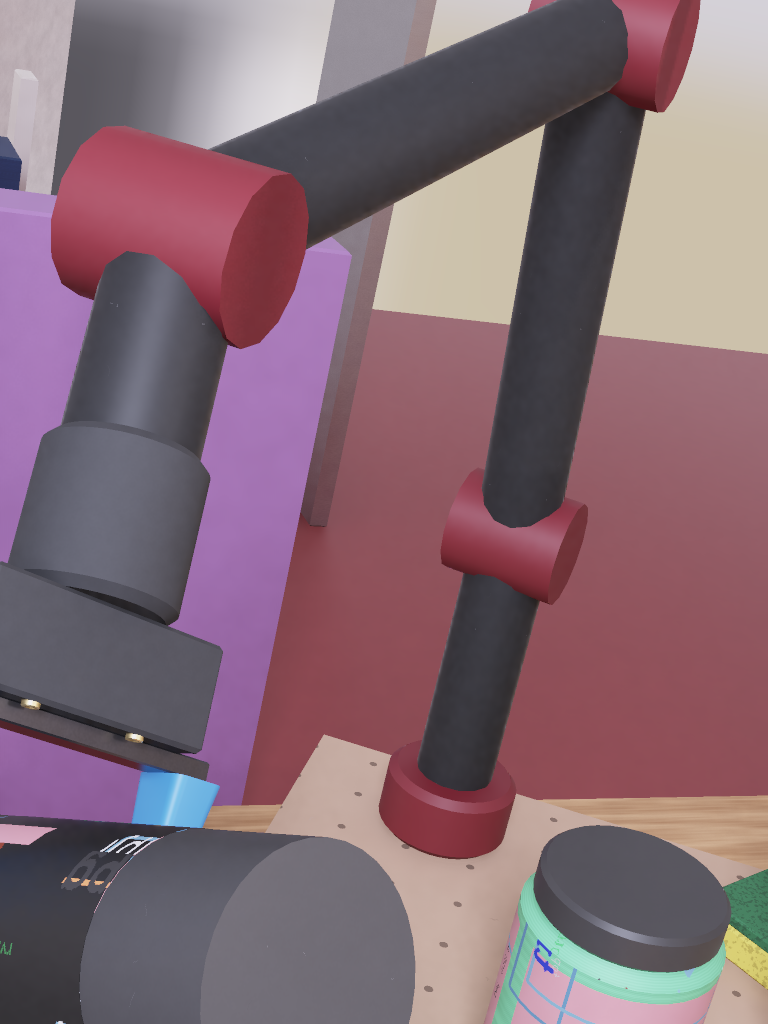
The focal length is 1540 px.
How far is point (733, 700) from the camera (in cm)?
307.7
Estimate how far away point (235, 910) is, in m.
0.30
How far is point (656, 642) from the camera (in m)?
3.26
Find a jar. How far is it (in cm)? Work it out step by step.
Position in the image: (613, 934)
Edges: (512, 924), (728, 924)
Span in the image = 728 - 512 = 216 px
Actual span ≈ 7.9 cm
Depth = focal length · actual span / span in the image = 1540 · 7.9 / 216 = 56.3 cm
